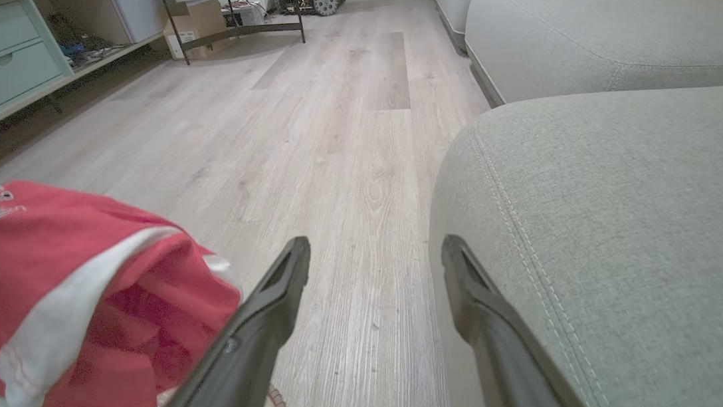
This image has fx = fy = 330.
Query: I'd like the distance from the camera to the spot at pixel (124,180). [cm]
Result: 105.4 cm.
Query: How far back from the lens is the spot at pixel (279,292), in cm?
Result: 9.8 cm.
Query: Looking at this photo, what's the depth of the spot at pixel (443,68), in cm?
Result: 157.7 cm.
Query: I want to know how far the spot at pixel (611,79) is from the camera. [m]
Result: 0.532 m.
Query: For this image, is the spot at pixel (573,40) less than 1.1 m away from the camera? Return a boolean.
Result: True
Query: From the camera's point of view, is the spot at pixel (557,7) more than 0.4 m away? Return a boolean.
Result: True
